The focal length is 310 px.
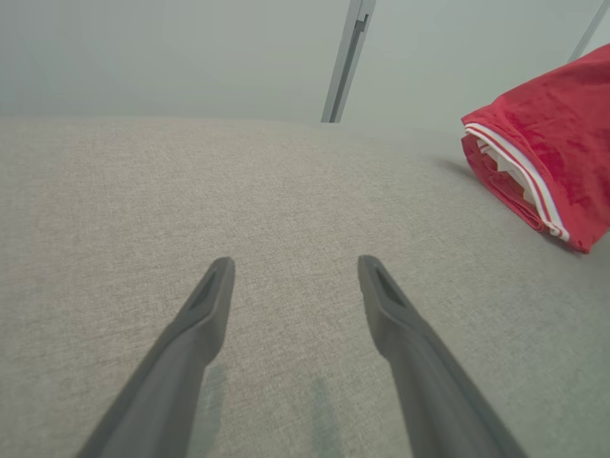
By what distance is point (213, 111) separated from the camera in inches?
24.92

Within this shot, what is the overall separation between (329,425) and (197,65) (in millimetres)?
614

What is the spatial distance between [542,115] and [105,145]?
43.1 cm

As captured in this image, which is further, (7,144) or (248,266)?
(7,144)

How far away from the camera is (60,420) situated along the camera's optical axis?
10.9 centimetres

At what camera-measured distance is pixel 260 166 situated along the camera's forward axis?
274 mm

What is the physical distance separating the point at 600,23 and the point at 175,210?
1468mm

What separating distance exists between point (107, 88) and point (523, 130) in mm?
621

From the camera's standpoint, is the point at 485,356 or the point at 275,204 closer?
the point at 485,356

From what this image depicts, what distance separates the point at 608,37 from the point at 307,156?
1299 millimetres

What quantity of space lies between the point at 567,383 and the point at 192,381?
233 millimetres

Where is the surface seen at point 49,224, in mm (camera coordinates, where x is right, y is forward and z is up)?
(-146, 173, 3)

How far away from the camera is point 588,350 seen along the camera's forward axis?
8.64 inches

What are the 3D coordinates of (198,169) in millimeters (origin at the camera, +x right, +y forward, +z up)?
(-87, 252, 48)

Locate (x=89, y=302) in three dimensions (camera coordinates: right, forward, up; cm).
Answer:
(-10.0, 14.3, -3.4)

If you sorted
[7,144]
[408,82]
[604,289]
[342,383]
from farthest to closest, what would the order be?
1. [408,82]
2. [604,289]
3. [7,144]
4. [342,383]

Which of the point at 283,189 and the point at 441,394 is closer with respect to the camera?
the point at 441,394

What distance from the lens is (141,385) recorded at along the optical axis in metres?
0.062

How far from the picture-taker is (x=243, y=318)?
156 mm

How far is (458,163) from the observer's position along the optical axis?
0.423m

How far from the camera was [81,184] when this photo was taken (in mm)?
207

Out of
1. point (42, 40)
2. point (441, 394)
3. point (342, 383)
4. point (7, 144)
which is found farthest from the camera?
point (42, 40)

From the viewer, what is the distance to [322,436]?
13.0cm
